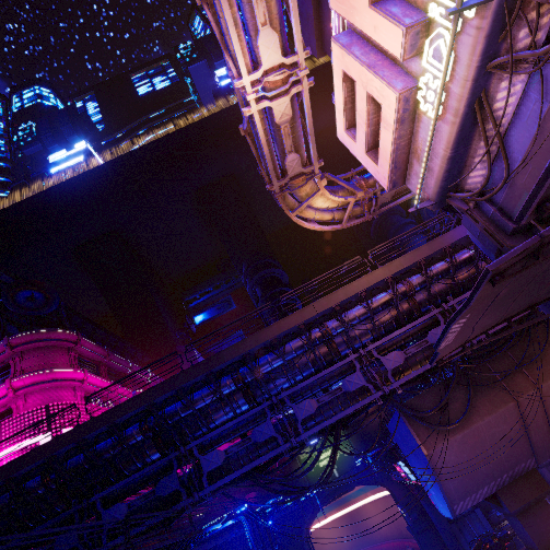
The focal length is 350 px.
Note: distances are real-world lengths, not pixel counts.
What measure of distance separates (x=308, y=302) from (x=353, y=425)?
106 ft

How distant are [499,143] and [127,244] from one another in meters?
72.1

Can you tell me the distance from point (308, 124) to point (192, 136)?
6096 cm

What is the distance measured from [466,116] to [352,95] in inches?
171

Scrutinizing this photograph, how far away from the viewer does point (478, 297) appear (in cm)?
481

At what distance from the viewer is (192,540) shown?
12.8 metres

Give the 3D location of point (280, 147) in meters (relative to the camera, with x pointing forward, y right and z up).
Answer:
(16.36, 0.31, 5.78)

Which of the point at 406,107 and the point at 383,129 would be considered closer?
the point at 406,107

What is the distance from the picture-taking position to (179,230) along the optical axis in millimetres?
75657

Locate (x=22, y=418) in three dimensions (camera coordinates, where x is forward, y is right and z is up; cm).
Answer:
(2949, -2053, -1183)

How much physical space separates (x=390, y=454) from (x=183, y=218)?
2305 inches

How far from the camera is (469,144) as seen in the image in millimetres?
8798

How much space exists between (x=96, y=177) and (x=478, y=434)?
2872 inches

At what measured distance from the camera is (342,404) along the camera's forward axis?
1682 centimetres

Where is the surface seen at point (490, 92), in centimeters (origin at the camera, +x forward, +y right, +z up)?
(765, 478, 401)

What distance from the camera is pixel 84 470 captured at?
1699 cm

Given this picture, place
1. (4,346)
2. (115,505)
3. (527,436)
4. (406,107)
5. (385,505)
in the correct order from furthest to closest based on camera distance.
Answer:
(385,505) → (4,346) → (527,436) → (115,505) → (406,107)

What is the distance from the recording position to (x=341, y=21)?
11.3 meters

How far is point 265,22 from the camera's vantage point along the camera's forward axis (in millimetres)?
11750

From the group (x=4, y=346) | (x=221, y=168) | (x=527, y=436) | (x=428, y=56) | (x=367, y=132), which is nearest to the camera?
(x=428, y=56)

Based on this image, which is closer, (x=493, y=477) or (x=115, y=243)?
(x=493, y=477)

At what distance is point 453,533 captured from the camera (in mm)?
37046

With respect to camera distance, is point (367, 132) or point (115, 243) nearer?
point (367, 132)
